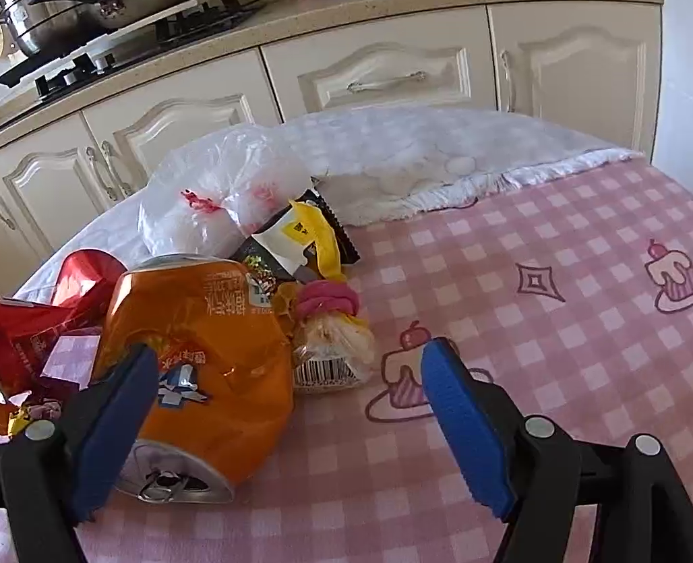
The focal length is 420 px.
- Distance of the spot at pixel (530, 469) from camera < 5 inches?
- yep
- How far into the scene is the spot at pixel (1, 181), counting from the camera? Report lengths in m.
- Roughly 0.781 meters from the viewpoint.
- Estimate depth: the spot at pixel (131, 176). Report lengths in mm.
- About 794 millimeters.
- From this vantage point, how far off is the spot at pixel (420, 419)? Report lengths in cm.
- Close to 16.4 centimeters.
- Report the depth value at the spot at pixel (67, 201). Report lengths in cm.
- 83.5 centimeters from the camera.
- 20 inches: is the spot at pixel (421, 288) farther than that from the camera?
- nope
